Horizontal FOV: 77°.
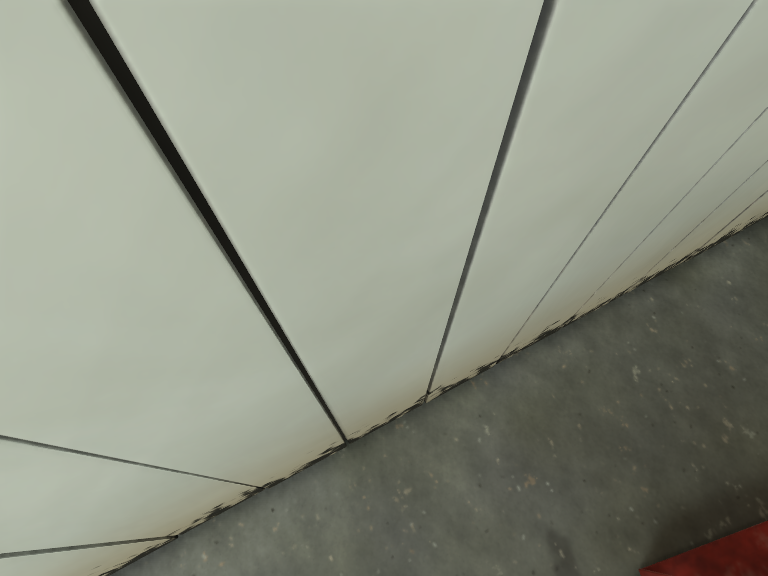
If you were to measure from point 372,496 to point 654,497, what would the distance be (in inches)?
21.32

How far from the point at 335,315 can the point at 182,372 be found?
0.393 feet

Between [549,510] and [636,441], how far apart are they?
230mm

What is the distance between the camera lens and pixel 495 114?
265 mm

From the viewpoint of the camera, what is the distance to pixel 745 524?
2.982 ft

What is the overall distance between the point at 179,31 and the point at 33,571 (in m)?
0.72

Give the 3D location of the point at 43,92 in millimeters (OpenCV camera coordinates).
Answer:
(-100, -57, 142)

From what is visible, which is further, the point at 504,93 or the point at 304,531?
the point at 304,531

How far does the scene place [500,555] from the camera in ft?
2.93

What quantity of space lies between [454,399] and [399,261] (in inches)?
27.97

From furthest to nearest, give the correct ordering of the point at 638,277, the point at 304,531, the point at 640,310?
the point at 640,310, the point at 638,277, the point at 304,531

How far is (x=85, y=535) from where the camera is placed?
582 millimetres

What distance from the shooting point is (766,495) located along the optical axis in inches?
36.59

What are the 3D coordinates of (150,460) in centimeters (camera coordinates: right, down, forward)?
(-22.2, 16.4, 46.1)

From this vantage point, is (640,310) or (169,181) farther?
(640,310)

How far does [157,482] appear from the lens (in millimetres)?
543

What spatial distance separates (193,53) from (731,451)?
3.854 ft

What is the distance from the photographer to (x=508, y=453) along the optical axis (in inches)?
38.06

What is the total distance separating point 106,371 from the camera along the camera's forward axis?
0.948ft

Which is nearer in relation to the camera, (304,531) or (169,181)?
(169,181)

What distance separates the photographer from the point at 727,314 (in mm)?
1086

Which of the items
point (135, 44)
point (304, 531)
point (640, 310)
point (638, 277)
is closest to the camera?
point (135, 44)

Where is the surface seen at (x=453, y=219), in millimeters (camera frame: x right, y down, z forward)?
(50, -49, 349)
